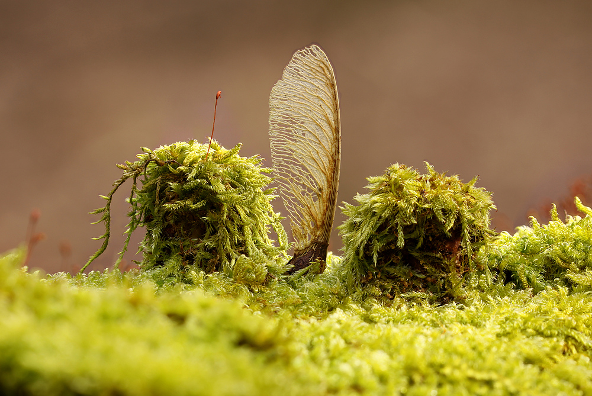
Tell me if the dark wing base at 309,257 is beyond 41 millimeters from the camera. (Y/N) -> Y
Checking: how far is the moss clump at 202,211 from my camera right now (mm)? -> 69 millimeters
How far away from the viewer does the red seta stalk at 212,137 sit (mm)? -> 71 millimeters
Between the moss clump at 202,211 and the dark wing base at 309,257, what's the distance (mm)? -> 19 millimeters
